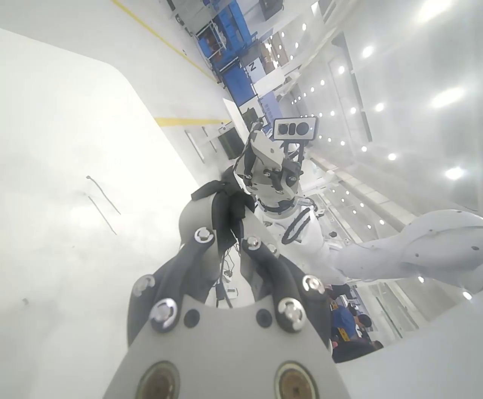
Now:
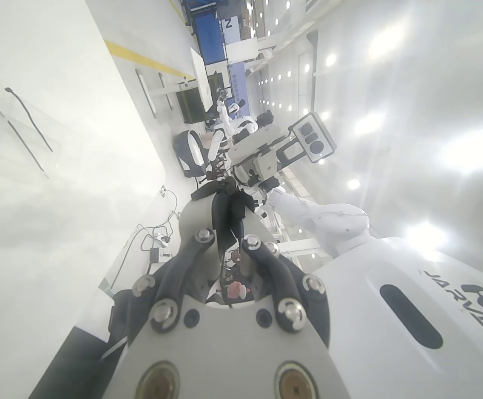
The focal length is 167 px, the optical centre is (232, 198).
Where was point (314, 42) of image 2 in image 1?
[342, 44]
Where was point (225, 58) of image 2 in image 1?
[255, 94]
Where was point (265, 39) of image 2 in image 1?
[289, 63]
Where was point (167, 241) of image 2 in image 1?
[230, 275]
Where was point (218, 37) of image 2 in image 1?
[245, 81]
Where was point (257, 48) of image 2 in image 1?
[283, 74]
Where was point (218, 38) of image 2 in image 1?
[245, 81]
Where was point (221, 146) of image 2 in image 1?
hidden
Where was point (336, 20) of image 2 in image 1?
[362, 14]
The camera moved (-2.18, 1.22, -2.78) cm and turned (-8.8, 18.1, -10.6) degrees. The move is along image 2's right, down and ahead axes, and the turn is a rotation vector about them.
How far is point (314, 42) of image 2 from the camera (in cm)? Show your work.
In image 1: (342, 44)
Lens distortion: small
Corrected for the turn = (342, 44) rotated by (8.8, -18.1, 10.6) degrees = (314, 42)
Shift in x = 314 - 314 = 0 px, too small to triangulate
Depth by eye ≈ 468.3 cm
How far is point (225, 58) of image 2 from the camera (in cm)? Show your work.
In image 1: (255, 94)
Lens distortion: small
Corrected for the turn = (255, 94) rotated by (8.8, -18.1, 10.6) degrees = (225, 58)
Shift in x = 225 - 225 = 0 px, too small to triangulate
Depth by eye ≈ 513.9 cm
